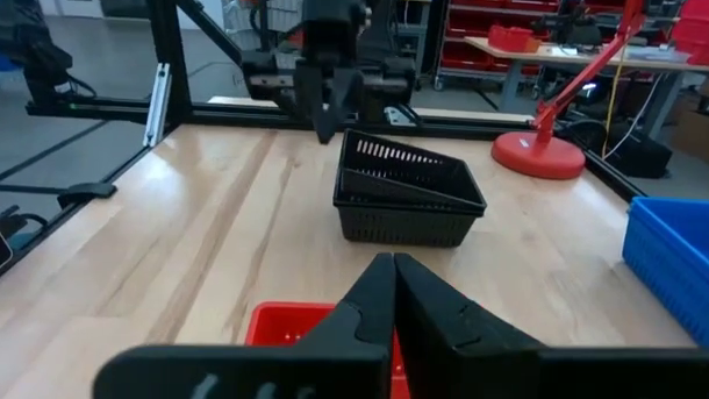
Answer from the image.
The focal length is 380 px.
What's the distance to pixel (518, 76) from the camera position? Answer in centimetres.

259.6 centimetres

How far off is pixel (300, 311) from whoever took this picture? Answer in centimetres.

23.7 centimetres

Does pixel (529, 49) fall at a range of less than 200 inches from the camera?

yes

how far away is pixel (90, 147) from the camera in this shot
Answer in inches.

98.7 inches

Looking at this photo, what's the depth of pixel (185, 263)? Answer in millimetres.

368 millimetres

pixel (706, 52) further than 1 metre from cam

yes

